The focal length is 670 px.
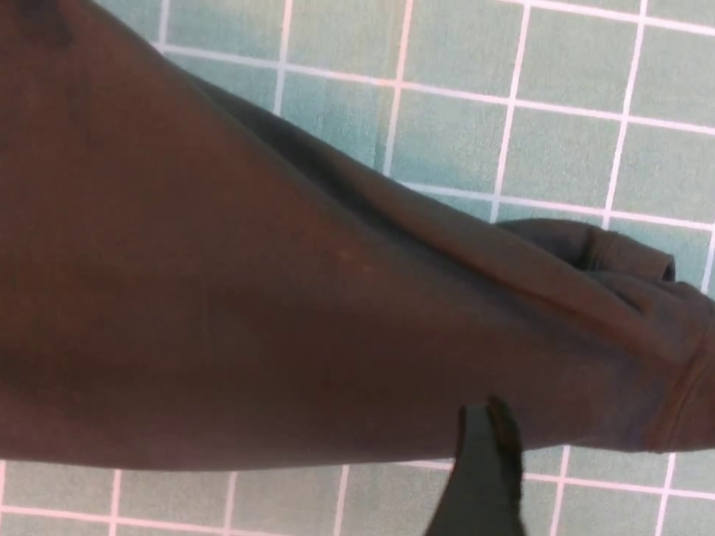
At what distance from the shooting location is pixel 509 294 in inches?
10.54

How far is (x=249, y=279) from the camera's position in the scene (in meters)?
0.276

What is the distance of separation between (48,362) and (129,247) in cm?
5.8

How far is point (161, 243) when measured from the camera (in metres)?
0.277

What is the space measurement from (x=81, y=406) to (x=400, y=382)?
0.130 metres

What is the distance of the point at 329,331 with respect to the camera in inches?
10.92

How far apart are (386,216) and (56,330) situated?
140 mm

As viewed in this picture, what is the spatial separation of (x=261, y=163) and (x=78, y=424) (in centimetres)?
13.1

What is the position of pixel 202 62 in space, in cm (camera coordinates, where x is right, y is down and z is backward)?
(-6.2, -8.2, -27.7)

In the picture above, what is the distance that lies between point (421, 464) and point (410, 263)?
0.293 feet

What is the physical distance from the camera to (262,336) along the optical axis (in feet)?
0.915

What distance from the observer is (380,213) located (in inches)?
10.53

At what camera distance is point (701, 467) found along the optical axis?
0.292m

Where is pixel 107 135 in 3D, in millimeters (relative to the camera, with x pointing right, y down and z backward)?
(-97, -51, -272)

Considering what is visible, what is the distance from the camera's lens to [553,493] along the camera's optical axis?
0.292m

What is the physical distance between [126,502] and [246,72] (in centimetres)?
18.5

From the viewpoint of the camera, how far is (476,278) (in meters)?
0.268

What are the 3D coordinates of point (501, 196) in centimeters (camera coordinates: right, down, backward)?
(6.0, -3.0, -28.0)
